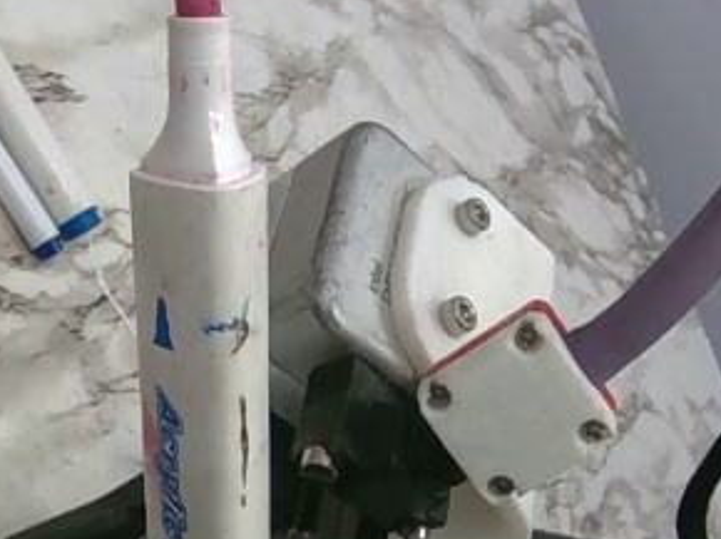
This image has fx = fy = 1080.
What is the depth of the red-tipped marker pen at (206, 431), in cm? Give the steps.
True size: about 1.2 cm
Opposite edges: (143, 432), (270, 430)
Size in the image = sqrt((270 - 143)^2 + (432 - 430)^2) = 127 px
Distance = focal length * true size / size in the image = 1080 * 1.2 / 127 = 10.2 cm
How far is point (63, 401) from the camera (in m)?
0.328
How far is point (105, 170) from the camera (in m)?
0.373
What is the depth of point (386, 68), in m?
0.552
